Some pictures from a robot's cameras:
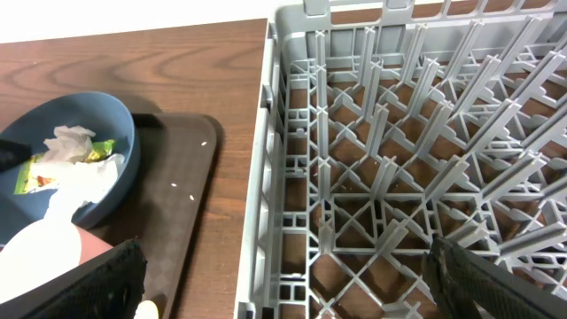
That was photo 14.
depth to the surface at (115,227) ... 330 mm
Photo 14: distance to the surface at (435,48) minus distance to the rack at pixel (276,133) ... 68 mm
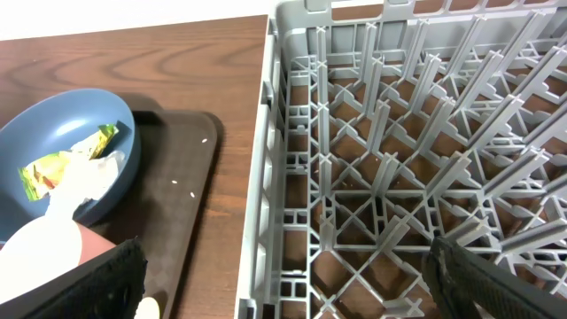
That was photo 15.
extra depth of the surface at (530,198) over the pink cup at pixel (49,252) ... 45 mm
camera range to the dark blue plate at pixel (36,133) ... 380 mm
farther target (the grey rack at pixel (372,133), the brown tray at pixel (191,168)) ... The brown tray
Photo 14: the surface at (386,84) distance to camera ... 369 mm
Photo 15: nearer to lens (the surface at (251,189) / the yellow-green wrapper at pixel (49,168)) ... The surface at (251,189)
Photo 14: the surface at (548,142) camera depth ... 304 mm
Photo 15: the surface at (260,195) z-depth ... 224 mm
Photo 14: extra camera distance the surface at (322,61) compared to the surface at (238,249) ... 65 mm
